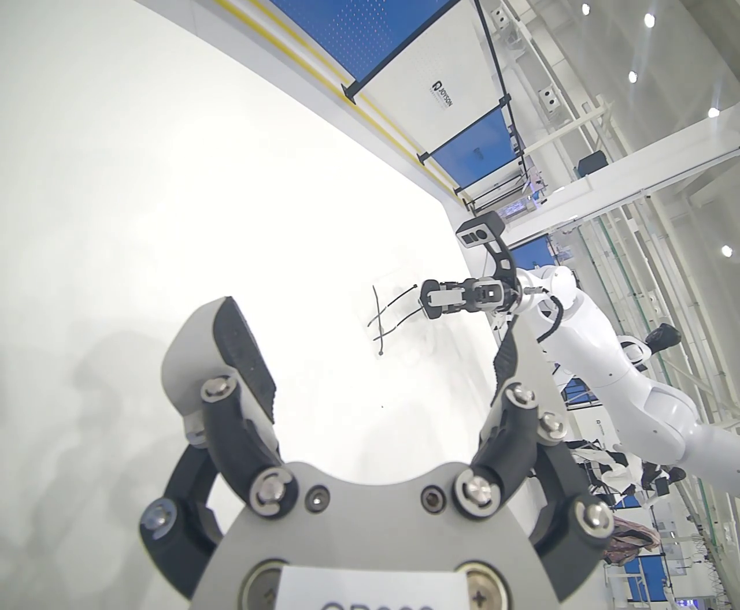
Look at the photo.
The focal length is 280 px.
<question>What's the camera-distance offset of pixel <615, 289> beyond pixel <381, 258>? A rough figure will do.</question>
<answer>392 cm.</answer>
<question>Which one is closer up, pixel <608, 348> or pixel <510, 483>?</question>
<answer>Pixel <510, 483>.</answer>
<question>Find the depth of pixel <465, 165>. A rough figure will do.</question>
<answer>381 cm.</answer>
<question>Which has the lower depth value, pixel <483, 149> or pixel <594, 354>?</question>
<answer>Pixel <594, 354>.</answer>
